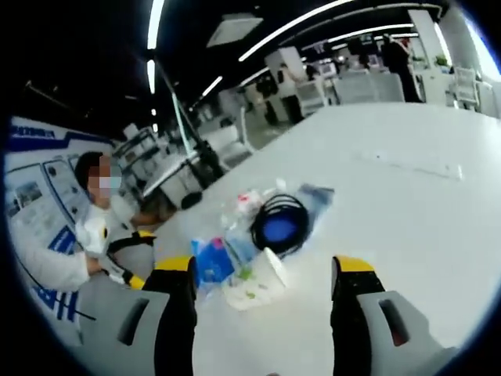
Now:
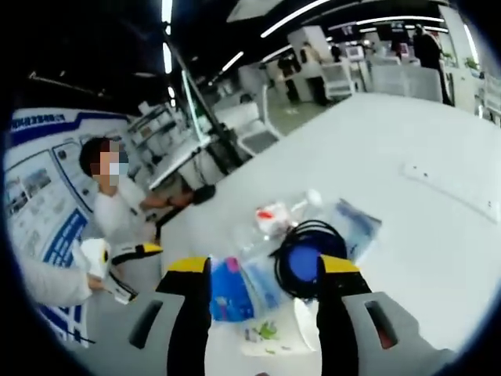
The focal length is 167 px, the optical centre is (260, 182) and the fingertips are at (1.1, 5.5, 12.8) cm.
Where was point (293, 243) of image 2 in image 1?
[265, 216]
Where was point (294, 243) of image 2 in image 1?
[266, 215]
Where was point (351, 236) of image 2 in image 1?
[311, 205]
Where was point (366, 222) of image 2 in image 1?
[322, 194]
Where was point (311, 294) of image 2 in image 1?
[282, 250]
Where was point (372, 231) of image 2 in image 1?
[327, 200]
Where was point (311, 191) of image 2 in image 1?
[278, 179]
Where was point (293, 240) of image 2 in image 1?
[265, 214]
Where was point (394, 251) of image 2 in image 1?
[349, 212]
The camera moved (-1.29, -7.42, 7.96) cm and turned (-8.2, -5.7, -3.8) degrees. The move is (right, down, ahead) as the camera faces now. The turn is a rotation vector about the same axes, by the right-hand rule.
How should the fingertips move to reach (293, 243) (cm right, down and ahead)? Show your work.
In image 1: (265, 216)
Lens distortion: too large to triangulate
Estimated depth ≈ 24.1 cm
Right of the camera ≈ 5.1 cm
Down from the camera ≈ 9.4 cm
Offset = (right, down, depth) - fingertips = (5.1, 9.4, 24.1) - (1.1, 5.5, 12.8) = (4.0, 3.9, 11.3) cm
Between the fingers? no
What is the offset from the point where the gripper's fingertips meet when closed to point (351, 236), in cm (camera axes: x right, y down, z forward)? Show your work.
In image 1: (311, 205)
Lens distortion: too large to triangulate
Estimated depth ≈ 21.8 cm
Right of the camera ≈ 13.9 cm
Down from the camera ≈ 8.2 cm
Offset = (right, down, depth) - fingertips = (13.9, 8.2, 21.8) - (1.1, 5.5, 12.8) = (12.8, 2.7, 9.0) cm
Between the fingers? no
